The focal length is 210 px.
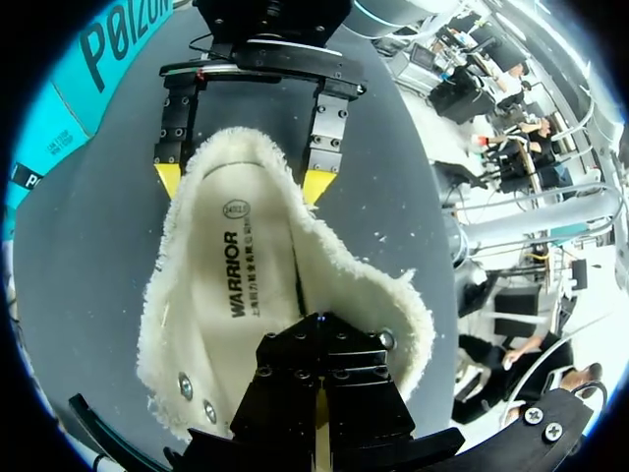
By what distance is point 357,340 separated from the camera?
0.08 metres

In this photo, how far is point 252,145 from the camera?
10.9 cm

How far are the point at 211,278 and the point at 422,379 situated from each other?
0.24 meters

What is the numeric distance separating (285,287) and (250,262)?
2.6 centimetres

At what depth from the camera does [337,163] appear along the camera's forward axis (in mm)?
128

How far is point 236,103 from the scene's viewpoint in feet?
0.49

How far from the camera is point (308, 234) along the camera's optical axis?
103 mm

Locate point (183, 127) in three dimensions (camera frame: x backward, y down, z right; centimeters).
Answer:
(-8.9, -6.8, -8.2)

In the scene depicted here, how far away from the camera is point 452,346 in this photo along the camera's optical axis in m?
0.21

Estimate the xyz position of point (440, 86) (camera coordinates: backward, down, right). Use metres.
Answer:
(-1.266, -1.438, 1.107)

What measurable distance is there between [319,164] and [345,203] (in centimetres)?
5.7

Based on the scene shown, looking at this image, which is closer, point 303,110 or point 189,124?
point 189,124

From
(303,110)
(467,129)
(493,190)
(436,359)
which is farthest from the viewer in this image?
(467,129)

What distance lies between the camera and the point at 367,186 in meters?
0.19

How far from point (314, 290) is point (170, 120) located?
13.5 centimetres

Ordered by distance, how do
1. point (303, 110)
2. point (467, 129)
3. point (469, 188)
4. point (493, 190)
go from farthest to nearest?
point (467, 129) > point (493, 190) > point (469, 188) > point (303, 110)

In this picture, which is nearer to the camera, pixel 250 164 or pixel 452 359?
pixel 250 164

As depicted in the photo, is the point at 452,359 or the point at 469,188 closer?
the point at 452,359

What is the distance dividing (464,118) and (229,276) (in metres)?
2.43

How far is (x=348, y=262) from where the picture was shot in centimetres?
9.2

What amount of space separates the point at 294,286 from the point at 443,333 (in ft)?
0.67

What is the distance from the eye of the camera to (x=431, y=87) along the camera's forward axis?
51.51 inches

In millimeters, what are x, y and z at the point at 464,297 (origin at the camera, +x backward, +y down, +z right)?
(-792, 264, 683)
